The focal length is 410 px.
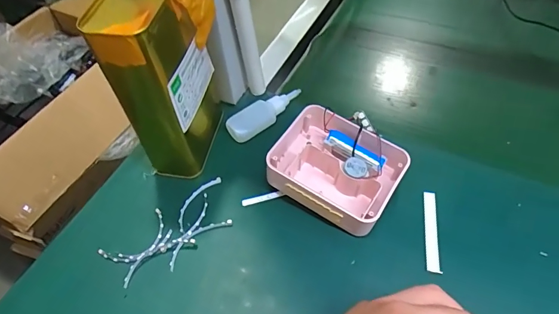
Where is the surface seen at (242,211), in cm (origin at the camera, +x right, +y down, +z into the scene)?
(-4.0, 6.0, 44.5)

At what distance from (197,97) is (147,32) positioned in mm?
110

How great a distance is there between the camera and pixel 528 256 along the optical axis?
1.292ft

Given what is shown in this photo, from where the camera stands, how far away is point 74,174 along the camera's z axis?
3.519ft

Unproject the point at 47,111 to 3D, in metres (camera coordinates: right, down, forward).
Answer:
(-0.609, -0.120, 1.066)

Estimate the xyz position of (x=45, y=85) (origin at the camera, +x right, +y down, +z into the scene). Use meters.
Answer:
(-0.675, -0.207, 1.170)

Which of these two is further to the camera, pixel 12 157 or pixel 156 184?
pixel 12 157

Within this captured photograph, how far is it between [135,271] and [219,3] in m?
0.287

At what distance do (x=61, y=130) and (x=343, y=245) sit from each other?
3.067 feet

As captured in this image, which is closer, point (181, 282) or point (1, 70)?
point (181, 282)

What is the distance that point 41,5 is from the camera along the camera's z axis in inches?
49.99

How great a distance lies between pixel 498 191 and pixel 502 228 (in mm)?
45

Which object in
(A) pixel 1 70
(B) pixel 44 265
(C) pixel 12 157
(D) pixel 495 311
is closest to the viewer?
(D) pixel 495 311

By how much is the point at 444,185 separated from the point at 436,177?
0.045 ft

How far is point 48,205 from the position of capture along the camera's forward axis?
1.032 meters

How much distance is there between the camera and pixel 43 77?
45.50 inches

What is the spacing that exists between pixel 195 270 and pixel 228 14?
27.3 centimetres

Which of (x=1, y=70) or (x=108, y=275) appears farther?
(x=1, y=70)

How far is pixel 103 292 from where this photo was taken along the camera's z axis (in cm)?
39.7

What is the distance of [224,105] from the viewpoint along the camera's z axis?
0.528m

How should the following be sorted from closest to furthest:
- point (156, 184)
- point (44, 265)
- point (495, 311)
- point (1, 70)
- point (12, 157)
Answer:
point (495, 311) < point (44, 265) < point (156, 184) < point (12, 157) < point (1, 70)

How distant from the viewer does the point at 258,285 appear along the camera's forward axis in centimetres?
40.4

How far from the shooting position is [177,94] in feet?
1.274
